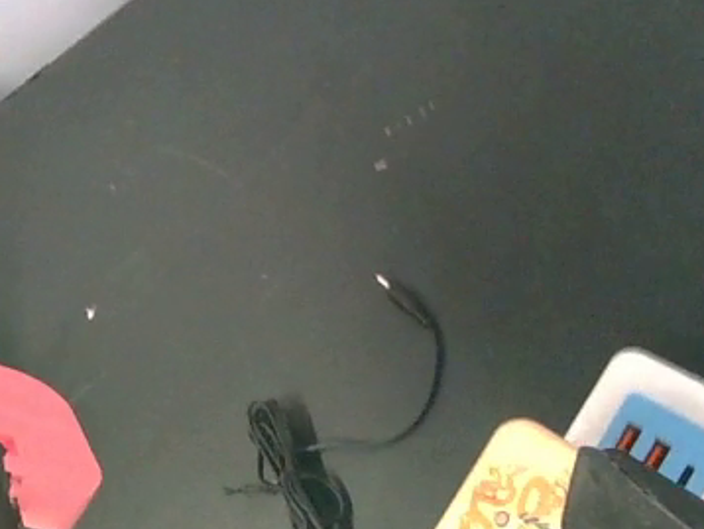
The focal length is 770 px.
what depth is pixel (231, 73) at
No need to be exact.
The depth of pixel (231, 73) is 49 centimetres.
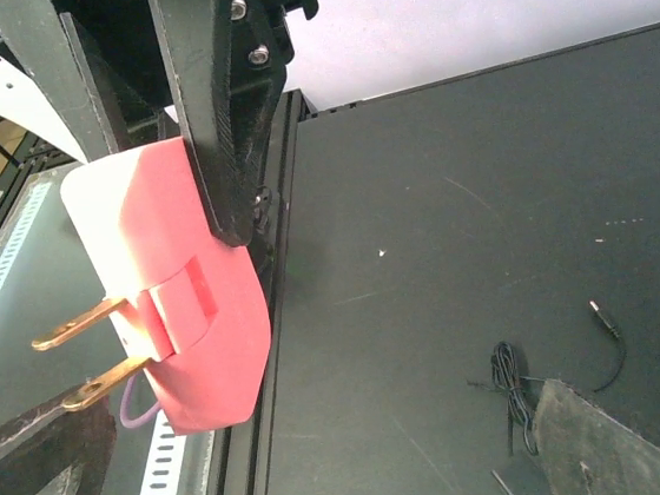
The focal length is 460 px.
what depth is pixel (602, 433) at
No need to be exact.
The depth of pixel (602, 433) is 7 centimetres.
